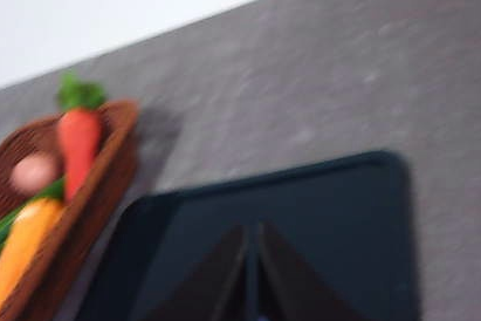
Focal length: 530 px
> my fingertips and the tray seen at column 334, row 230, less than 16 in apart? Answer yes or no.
yes
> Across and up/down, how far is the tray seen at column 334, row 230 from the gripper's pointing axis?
2.4 in right, 5.7 in down
